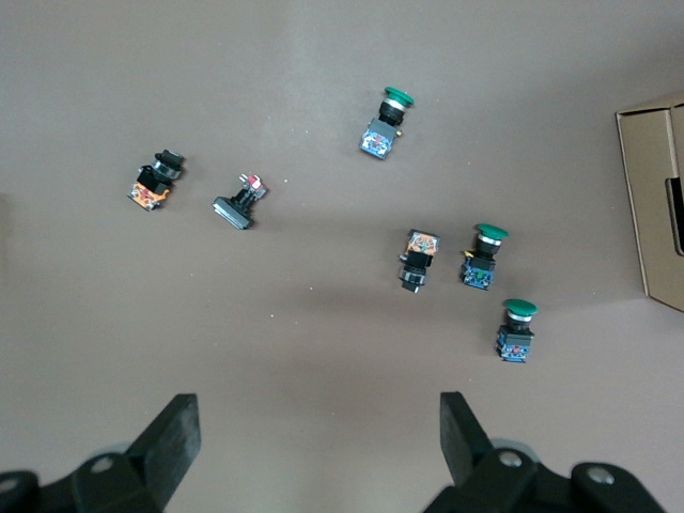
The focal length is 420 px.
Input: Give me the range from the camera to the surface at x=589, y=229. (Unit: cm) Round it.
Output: About 52 centimeters.
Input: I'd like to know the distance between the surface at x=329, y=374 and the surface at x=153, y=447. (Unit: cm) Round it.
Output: About 48 centimeters.
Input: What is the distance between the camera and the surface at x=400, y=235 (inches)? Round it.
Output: About 21 inches.
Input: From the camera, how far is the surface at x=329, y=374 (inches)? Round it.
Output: About 23 inches.
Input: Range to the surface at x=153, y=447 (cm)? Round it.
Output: About 12 centimeters.
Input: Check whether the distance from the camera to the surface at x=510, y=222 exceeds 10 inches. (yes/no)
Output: Yes.
